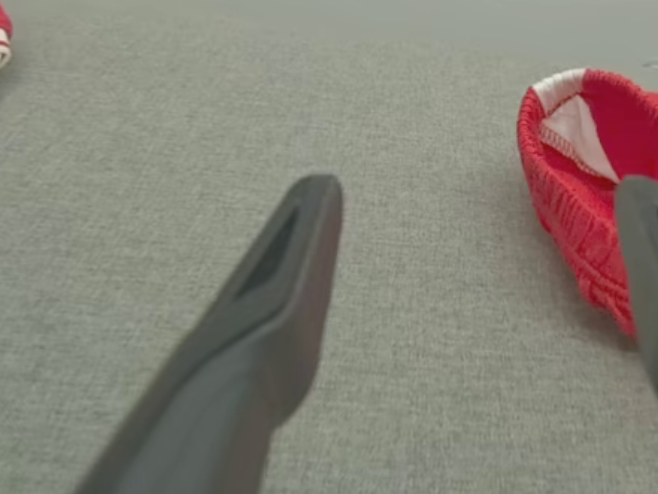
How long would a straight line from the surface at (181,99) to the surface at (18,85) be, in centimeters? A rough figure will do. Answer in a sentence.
The distance from the surface at (181,99) to the surface at (18,85) is 7 cm.
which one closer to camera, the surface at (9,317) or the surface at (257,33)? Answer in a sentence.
In this photo, of the surface at (9,317) and the surface at (257,33), the one closer to the camera is the surface at (9,317).
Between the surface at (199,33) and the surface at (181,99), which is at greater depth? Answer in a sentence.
In terms of distance to the camera, between the surface at (199,33) and the surface at (181,99) the larger belongs to the surface at (199,33).
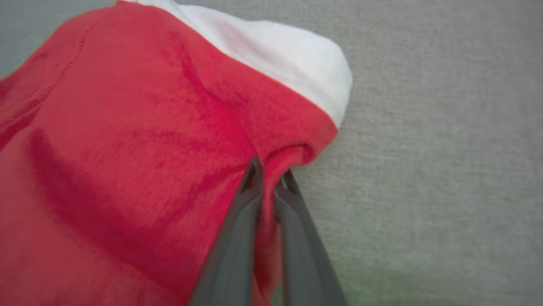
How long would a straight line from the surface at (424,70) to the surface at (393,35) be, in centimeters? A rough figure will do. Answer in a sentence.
The distance from the surface at (424,70) to the surface at (393,35) is 3 cm.
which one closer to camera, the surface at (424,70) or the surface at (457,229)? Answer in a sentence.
In this photo, of the surface at (424,70) and the surface at (457,229), the one closer to the camera is the surface at (457,229).
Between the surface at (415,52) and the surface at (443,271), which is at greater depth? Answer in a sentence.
In terms of distance to the camera, between the surface at (415,52) and the surface at (443,271) the larger belongs to the surface at (415,52).
